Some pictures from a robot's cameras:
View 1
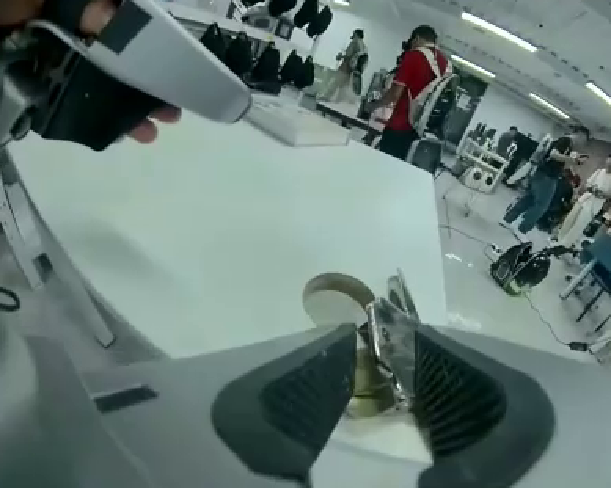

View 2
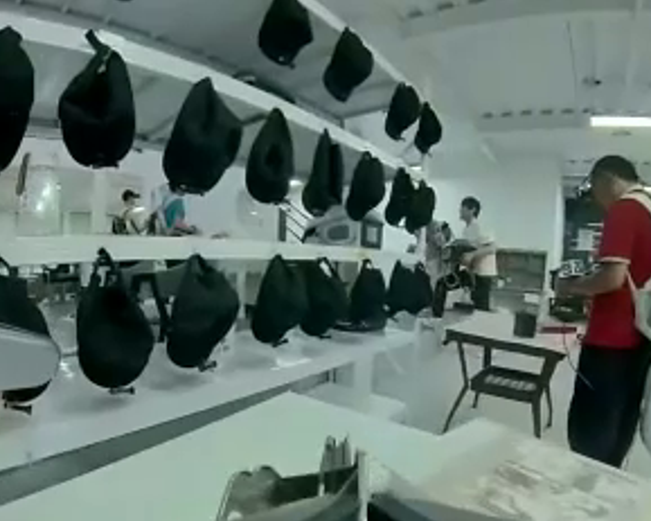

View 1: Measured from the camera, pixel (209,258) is 20.0 cm away.
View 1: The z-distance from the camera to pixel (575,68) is 148.6 cm.
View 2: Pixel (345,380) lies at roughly 215.2 cm from the camera.
